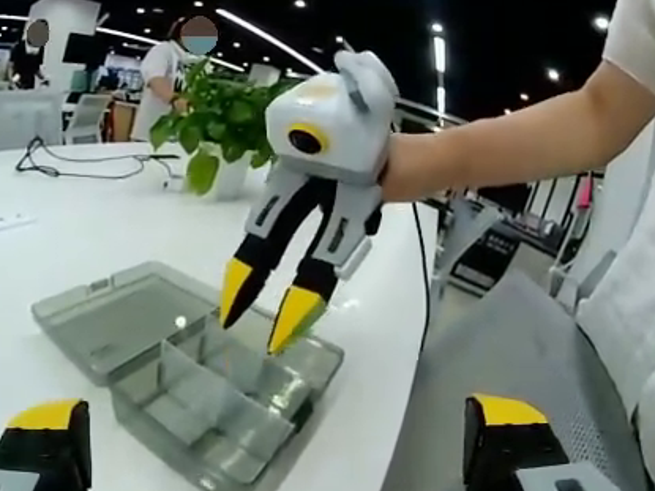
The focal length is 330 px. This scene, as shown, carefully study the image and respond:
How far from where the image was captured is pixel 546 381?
0.686ft

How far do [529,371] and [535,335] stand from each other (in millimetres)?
41

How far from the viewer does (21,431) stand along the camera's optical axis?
4.9 centimetres

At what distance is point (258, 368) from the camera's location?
29.0 cm

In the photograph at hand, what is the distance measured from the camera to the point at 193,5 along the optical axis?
3.911 metres

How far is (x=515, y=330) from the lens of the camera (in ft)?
0.948

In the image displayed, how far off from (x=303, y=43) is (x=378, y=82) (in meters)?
5.719

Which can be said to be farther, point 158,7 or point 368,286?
point 158,7

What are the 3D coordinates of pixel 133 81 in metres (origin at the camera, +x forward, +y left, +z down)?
(4.224, 3.003, -2.722)

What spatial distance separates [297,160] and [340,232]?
6.0cm

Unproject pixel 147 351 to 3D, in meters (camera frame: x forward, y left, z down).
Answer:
(0.207, 0.128, 0.077)

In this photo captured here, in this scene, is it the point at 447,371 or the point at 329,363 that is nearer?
the point at 329,363

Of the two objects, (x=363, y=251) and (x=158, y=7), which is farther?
(x=158, y=7)

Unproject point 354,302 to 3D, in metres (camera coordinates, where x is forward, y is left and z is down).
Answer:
(0.482, -0.040, 0.082)

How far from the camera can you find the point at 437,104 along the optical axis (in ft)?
18.495

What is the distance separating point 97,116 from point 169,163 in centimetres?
219.6

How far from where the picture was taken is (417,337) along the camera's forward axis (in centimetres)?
44.3

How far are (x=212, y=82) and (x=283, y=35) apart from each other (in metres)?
5.131

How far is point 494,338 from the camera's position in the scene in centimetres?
30.5

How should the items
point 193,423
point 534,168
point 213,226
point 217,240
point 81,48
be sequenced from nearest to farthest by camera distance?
point 193,423
point 534,168
point 217,240
point 213,226
point 81,48

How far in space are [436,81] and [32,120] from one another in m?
5.681

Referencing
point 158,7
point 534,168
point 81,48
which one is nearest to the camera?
point 534,168

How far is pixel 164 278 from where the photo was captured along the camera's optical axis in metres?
0.331
